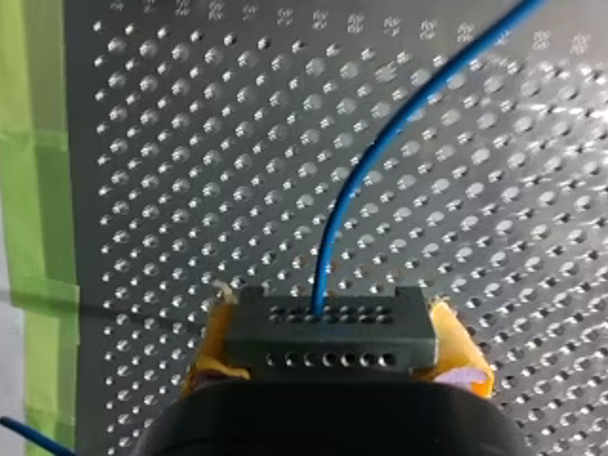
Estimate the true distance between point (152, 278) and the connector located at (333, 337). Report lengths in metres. 0.294 m
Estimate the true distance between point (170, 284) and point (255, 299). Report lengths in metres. 0.272 m
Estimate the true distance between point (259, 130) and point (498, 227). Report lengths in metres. 0.154 m
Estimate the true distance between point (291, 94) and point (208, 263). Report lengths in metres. 0.122 m
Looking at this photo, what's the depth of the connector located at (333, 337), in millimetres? 111 mm
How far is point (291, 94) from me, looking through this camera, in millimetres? 336 mm
